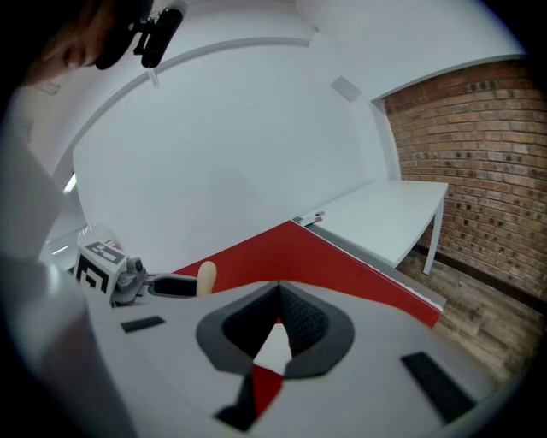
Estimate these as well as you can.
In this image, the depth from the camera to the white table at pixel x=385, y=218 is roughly 0.467 metres.
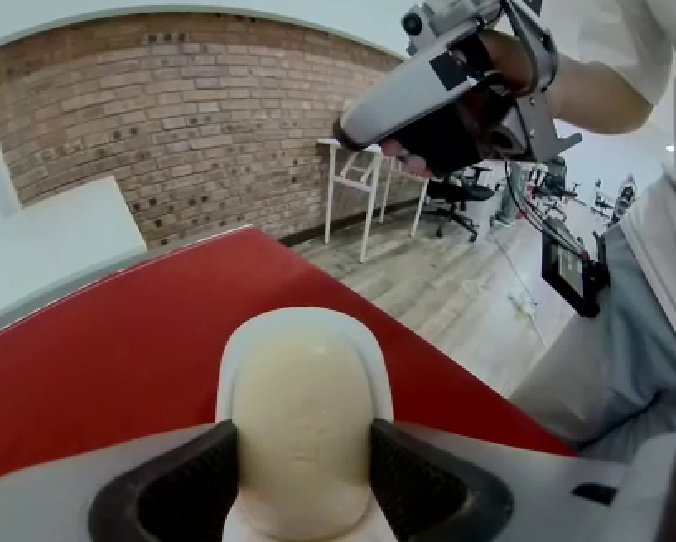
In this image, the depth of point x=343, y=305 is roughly 0.258 metres.
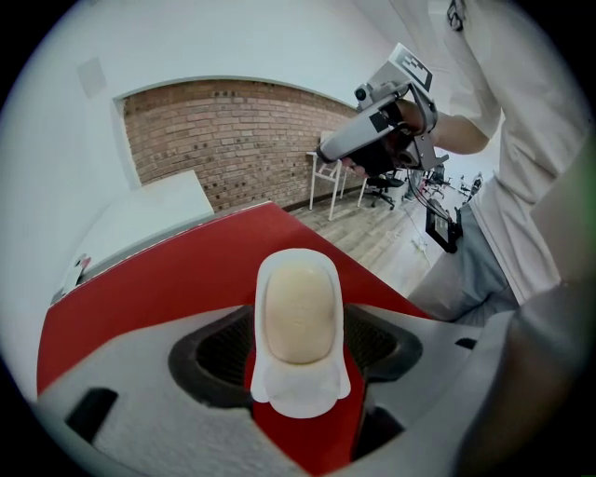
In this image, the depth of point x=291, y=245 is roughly 0.278 metres.
